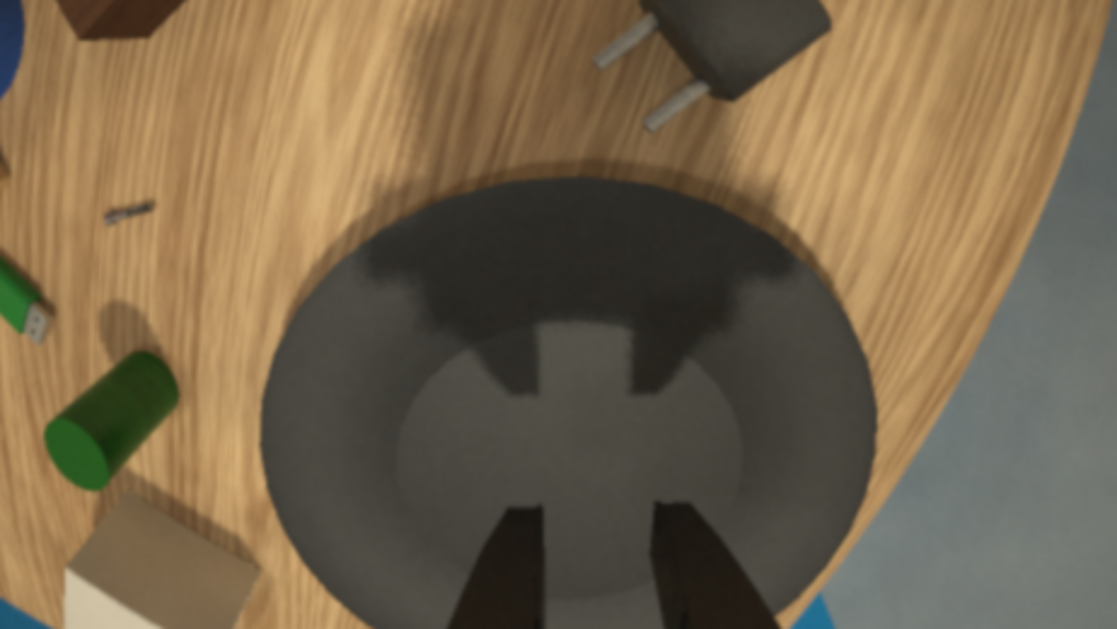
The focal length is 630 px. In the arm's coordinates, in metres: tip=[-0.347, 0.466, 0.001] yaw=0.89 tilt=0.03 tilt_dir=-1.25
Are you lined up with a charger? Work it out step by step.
Charger: pixel (726, 18)
Spot straight below the gripper: (589, 424)
Error right in the image ~ 0.028 m
Error up in the image ~ 0.113 m
Image right, in the arm's axes = (cos(yaw), sin(yaw)) = (cos(0.89), sin(0.89)) = (0.629, 0.777)
Image up, in the arm's axes = (-sin(yaw), cos(yaw)) = (-0.777, 0.629)
Move = error right * image right + error up * image up = 0.028 * (0.629, 0.777) + 0.113 * (-0.777, 0.629) = (-0.070, 0.093) m
Target = tip + move = (-0.347, 0.466) + (-0.070, 0.093) = (-0.417, 0.559) m
Length of the move = sqrt((-0.070)**2 + 0.093**2) = 0.116 m
Lined up (within 0.02 m)? 0.116 >= 0.02, so no
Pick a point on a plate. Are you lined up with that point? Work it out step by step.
Plate: pixel (566, 407)
Spot straight below the gripper: (589, 424)
Error right in the image ~ -0.007 m
Error up in the image ~ 0.006 m
Image right, in the arm's axes = (cos(yaw), sin(yaw)) = (cos(0.89), sin(0.89)) = (0.629, 0.777)
Image up, in the arm's axes = (-sin(yaw), cos(yaw)) = (-0.777, 0.629)
Move = error right * image right + error up * image up = -0.007 * (0.629, 0.777) + 0.006 * (-0.777, 0.629) = (-0.009, -0.002) m
Target = tip + move = (-0.347, 0.466) + (-0.009, -0.002) = (-0.356, 0.464) m
Length of the move = sqrt((-0.009)**2 + (-0.002)**2) = 0.009 m
Lined up (within 0.02 m)? 0.009 < 0.02, so yes
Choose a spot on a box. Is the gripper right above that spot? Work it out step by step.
Box: pixel (153, 608)
Spot straight below the gripper: (589, 424)
Error right in the image ~ -0.152 m
Error up in the image ~ -0.057 m
Image right, in the arm's axes = (cos(yaw), sin(yaw)) = (cos(0.89), sin(0.89)) = (0.629, 0.777)
Image up, in the arm's axes = (-sin(yaw), cos(yaw)) = (-0.777, 0.629)
Move = error right * image right + error up * image up = -0.152 * (0.629, 0.777) + (-0.057) * (-0.777, 0.629) = (-0.051, -0.154) m
Target = tip + move = (-0.347, 0.466) + (-0.051, -0.154) = (-0.398, 0.312) m
Length of the move = sqrt((-0.051)**2 + (-0.154)**2) = 0.162 m
Lined up (within 0.02 m)? 0.162 >= 0.02, so no
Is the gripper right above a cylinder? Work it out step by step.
Cylinder: pixel (112, 419)
Spot straight below the gripper: (589, 424)
Error right in the image ~ -0.140 m
Error up in the image ~ 0.017 m
Image right, in the arm's axes = (cos(yaw), sin(yaw)) = (cos(0.89), sin(0.89)) = (0.629, 0.777)
Image up, in the arm's axes = (-sin(yaw), cos(yaw)) = (-0.777, 0.629)
Move = error right * image right + error up * image up = -0.140 * (0.629, 0.777) + 0.017 * (-0.777, 0.629) = (-0.101, -0.098) m
Target = tip + move = (-0.347, 0.466) + (-0.101, -0.098) = (-0.448, 0.368) m
Length of the move = sqrt((-0.101)**2 + (-0.098)**2) = 0.141 m
Lined up (within 0.02 m)? 0.141 >= 0.02, so no
